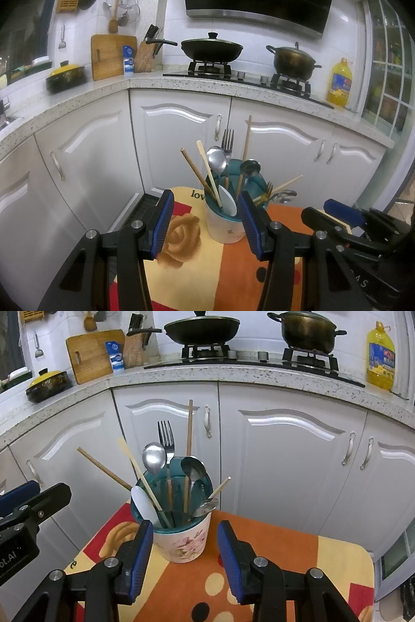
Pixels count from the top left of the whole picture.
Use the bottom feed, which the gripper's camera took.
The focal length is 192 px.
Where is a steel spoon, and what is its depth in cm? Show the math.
Location: (154, 457)
Opposite edges: (146, 444), (161, 469)
Span in the image = sqrt((161 - 146)^2 + (469 - 444)^2) = 29 px
Physical span ≈ 4.6 cm
Depth = focal length * physical span / span in the image = 192 * 4.6 / 29 = 30.5 cm
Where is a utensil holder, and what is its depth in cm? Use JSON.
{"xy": [182, 536], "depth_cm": 24.1}
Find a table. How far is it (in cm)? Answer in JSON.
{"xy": [289, 552], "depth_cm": 28.9}
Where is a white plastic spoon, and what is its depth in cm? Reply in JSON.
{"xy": [143, 505], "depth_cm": 23.6}
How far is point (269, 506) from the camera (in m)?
0.661
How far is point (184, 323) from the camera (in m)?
0.529
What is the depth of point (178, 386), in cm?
55.2
